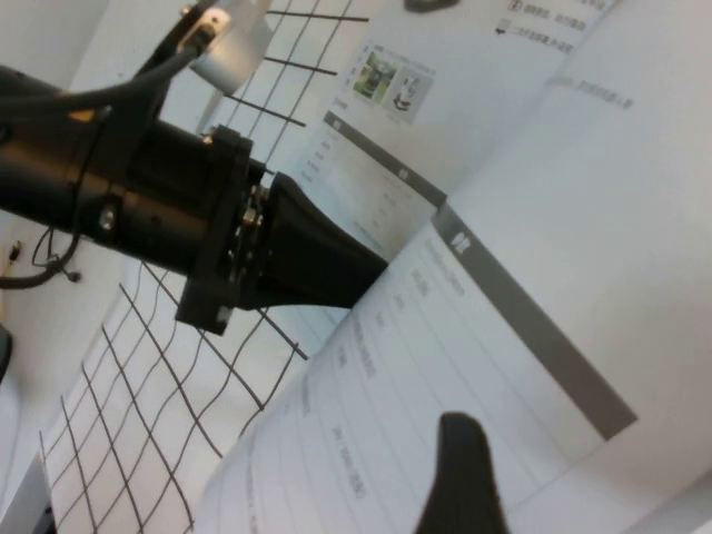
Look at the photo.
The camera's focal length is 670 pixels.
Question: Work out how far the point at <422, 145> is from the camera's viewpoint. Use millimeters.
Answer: 356

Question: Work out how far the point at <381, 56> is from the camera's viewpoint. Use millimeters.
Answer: 422

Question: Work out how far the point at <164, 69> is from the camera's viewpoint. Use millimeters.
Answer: 242

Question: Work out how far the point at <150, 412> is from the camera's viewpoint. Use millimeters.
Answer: 515

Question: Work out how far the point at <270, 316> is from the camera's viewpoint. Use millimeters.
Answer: 432

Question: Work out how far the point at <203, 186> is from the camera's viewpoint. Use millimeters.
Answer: 278

